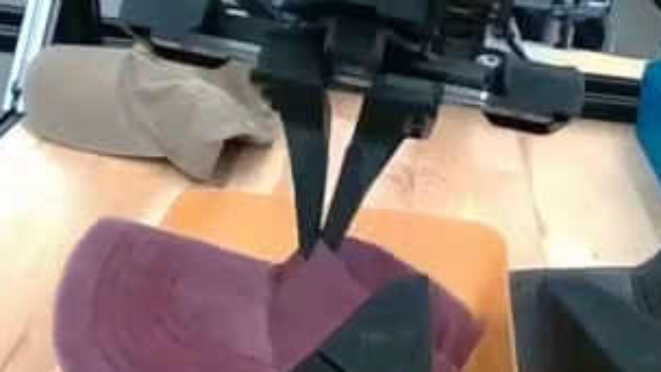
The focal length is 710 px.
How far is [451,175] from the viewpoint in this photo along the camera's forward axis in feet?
1.88

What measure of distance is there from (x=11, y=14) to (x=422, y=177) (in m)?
0.46

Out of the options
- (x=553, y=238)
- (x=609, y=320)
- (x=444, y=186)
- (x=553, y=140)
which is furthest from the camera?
(x=553, y=140)

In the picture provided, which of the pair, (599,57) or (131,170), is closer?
(131,170)

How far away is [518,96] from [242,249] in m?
0.20

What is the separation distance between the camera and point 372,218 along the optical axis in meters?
0.40

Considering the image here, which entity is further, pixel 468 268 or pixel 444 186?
pixel 444 186

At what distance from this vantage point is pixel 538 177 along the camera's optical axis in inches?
22.78

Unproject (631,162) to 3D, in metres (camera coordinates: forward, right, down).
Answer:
(0.613, 0.275, -0.022)

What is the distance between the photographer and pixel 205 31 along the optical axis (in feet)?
0.95

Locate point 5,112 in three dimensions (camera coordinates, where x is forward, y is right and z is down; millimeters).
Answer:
(618, -266, -62)

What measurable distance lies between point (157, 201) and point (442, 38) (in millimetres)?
311

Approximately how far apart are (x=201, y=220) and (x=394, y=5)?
217 millimetres

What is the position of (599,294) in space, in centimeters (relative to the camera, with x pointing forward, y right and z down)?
(9.1, 3.6, 1.5)

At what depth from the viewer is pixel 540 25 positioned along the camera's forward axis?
7.177ft

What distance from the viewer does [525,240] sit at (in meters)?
0.50

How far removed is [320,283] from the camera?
27.7 centimetres

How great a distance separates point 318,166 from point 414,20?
0.266 ft

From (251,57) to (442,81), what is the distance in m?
0.08

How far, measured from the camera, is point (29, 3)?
0.63m

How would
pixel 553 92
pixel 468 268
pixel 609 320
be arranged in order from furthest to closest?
pixel 468 268 → pixel 553 92 → pixel 609 320

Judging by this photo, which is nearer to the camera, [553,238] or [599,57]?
[553,238]

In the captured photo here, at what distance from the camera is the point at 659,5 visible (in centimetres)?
333.4
